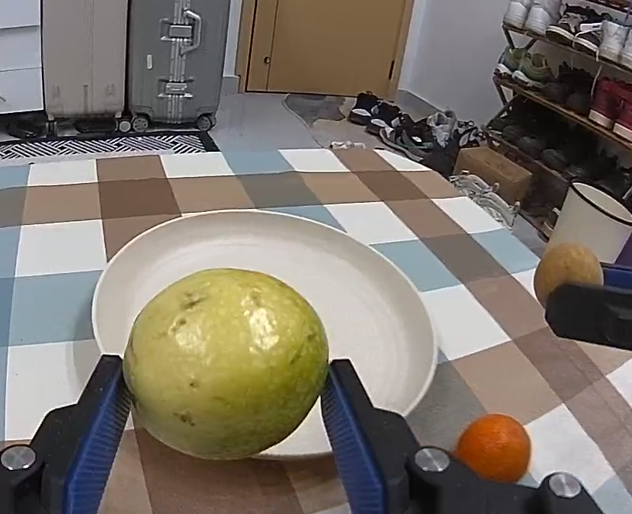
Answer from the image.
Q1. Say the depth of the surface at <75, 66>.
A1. About 148.2 cm.

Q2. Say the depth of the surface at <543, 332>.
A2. About 39.7 cm.

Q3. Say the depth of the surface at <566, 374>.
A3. About 35.8 cm.

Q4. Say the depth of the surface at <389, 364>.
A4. About 31.6 cm.

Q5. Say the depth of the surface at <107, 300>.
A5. About 28.4 cm.

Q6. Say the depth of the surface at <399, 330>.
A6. About 34.7 cm.

